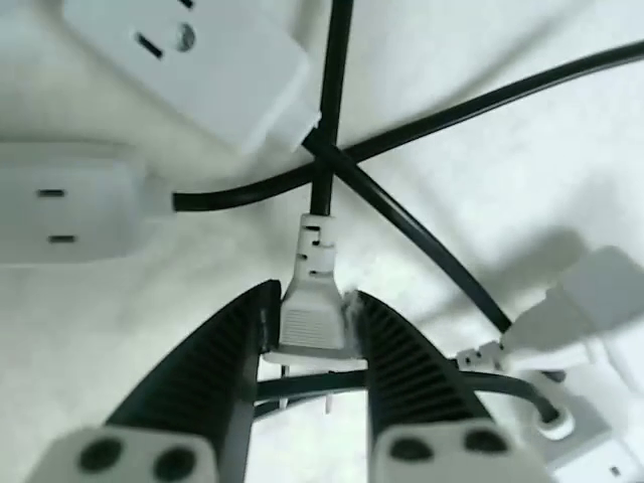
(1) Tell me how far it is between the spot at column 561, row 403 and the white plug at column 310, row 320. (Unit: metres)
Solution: 0.119 metres.
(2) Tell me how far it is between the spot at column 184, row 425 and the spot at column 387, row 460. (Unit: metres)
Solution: 0.036 metres.
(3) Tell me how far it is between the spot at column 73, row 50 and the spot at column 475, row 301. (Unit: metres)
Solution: 0.145 metres.
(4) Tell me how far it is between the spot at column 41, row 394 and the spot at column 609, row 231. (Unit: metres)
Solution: 0.205 metres.
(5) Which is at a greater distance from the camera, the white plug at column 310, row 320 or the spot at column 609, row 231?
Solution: The spot at column 609, row 231.
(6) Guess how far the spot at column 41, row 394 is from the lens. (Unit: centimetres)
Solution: 16.2 centimetres.
